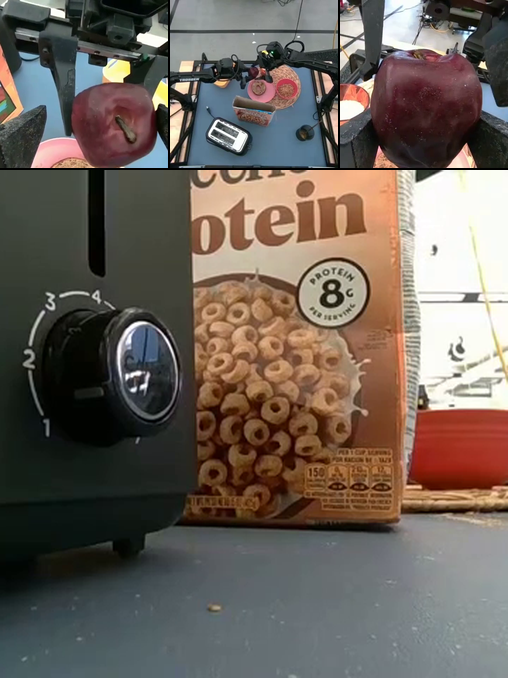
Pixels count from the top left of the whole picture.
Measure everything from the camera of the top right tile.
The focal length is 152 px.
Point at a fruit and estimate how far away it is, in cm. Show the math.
Location: (382, 126)
Edges: (370, 108), (481, 108)
Apparent size = 481 - 370 = 111 px
Real size: about 5.9 cm
Depth = focal length * real size / apparent size = 152 * 5.9 / 111 = 8.1 cm
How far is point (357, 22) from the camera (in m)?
3.18
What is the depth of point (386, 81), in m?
0.07
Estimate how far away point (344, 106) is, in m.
0.29
